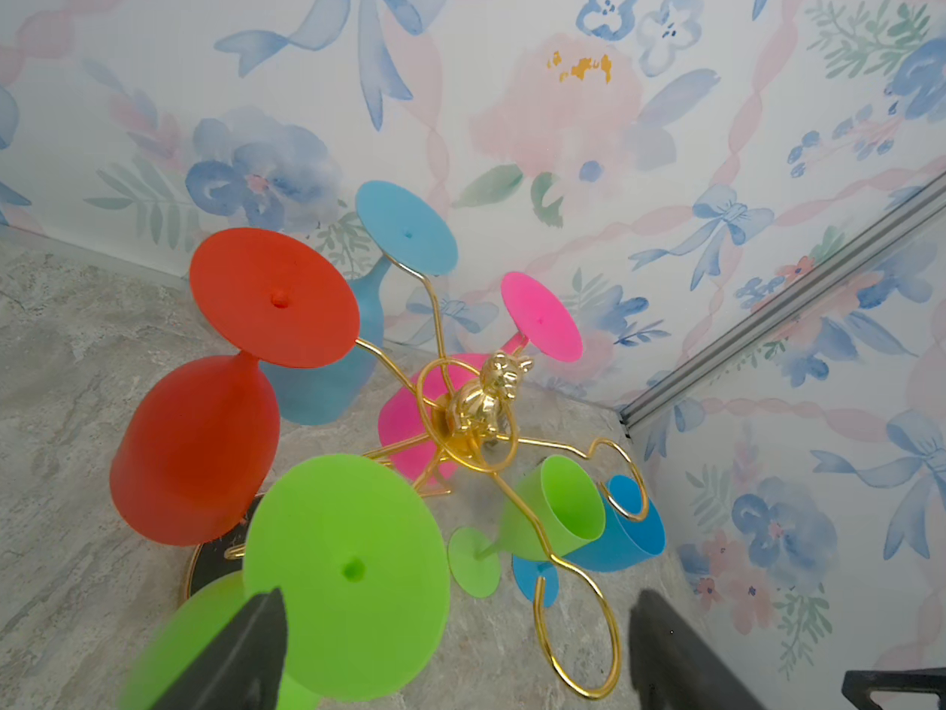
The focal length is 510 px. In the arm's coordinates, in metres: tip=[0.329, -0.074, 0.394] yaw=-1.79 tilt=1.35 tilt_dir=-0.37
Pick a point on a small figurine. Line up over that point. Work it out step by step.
Small figurine: pixel (484, 396)
Where the gripper would land: below the image
Offset right in the image ≈ 0.070 m
Offset up in the image ≈ 0.137 m
Image right, in the arm's axes = (cos(yaw), sin(yaw)) = (cos(-1.79), sin(-1.79)) = (-0.217, -0.976)
Image up, in the arm's axes = (-sin(yaw), cos(yaw)) = (0.976, -0.217)
Move = offset right × image right + offset up × image up = 0.070 × (-0.217, -0.976) + 0.137 × (0.976, -0.217) = (0.119, -0.098) m
Target = tip + move = (0.329, -0.074) + (0.119, -0.098) = (0.448, -0.172) m
Distance to move = √(0.119² + (-0.098)²) = 0.154 m
Lined up before the move (within 0.02 m)? 0.154 ≥ 0.02, so no
